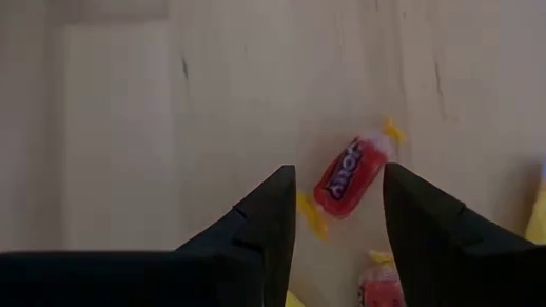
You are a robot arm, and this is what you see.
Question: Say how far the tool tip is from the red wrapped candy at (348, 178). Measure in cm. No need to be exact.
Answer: 2

